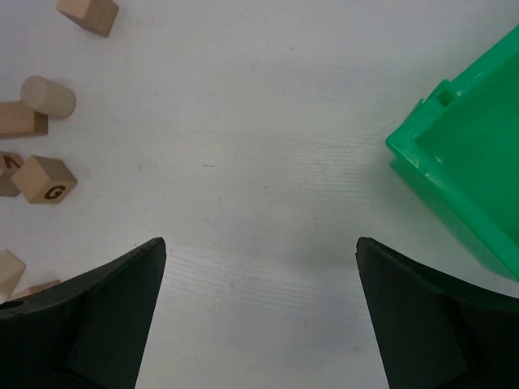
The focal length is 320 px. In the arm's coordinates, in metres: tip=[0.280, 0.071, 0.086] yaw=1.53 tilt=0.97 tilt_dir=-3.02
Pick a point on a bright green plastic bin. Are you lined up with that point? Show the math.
Bright green plastic bin: pixel (462, 154)
Spot straight below the gripper: (294, 232)
Error right in the picture ≈ 0.119 m
Error up in the picture ≈ 0.055 m
Picture right, in the arm's axes = (cos(yaw), sin(yaw)) = (cos(1.53), sin(1.53)) = (0.041, 0.999)
Picture up, in the arm's axes = (-sin(yaw), cos(yaw)) = (-0.999, 0.041)
Move = error right × picture right + error up × picture up = 0.119 × (0.041, 0.999) + 0.055 × (-0.999, 0.041) = (-0.050, 0.121) m
Target = tip + move = (0.280, 0.071) + (-0.050, 0.121) = (0.230, 0.192) m
Length of the move = √((-0.050)² + 0.121²) = 0.131 m
Lined up (within 0.02 m)? 0.131 ≥ 0.02, so no
